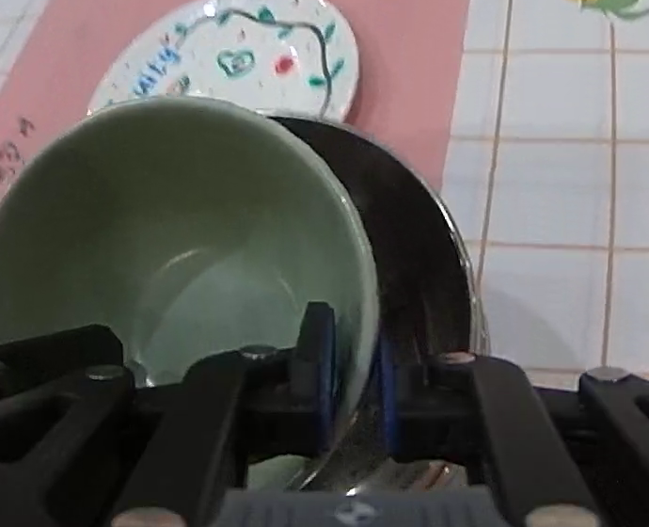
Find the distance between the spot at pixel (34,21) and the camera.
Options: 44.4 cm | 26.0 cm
44.4 cm
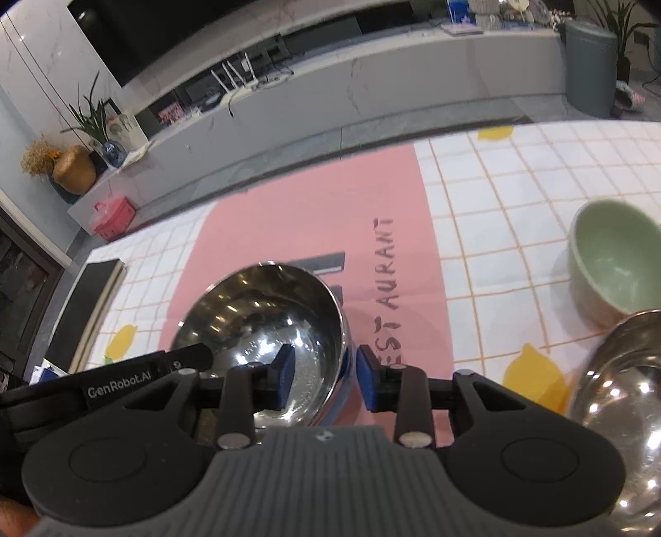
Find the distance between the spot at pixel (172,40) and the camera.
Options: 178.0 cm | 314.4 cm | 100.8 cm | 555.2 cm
100.8 cm
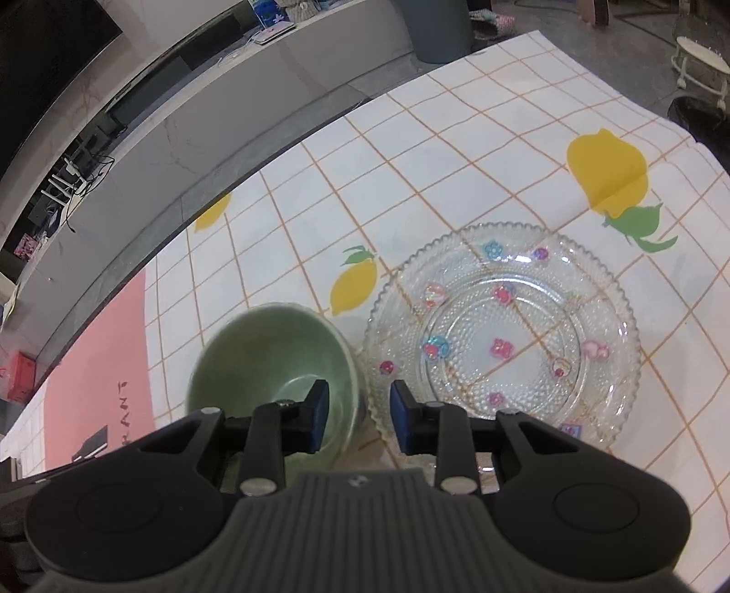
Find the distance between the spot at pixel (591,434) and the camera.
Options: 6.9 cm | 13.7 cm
13.7 cm
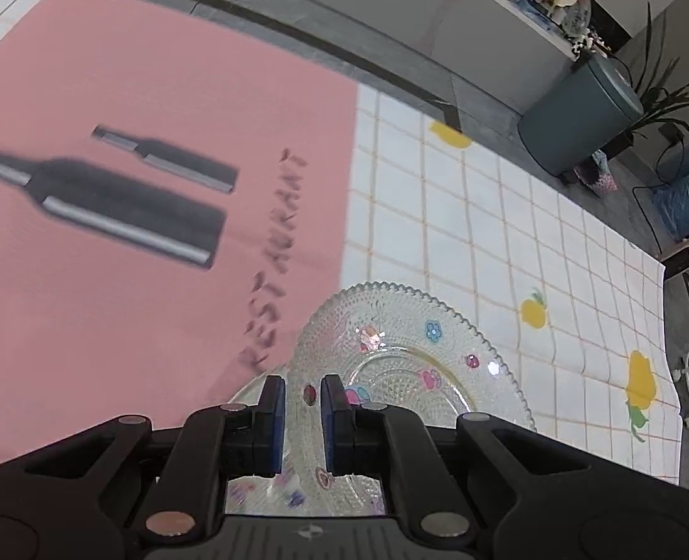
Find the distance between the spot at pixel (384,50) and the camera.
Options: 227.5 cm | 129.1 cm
129.1 cm
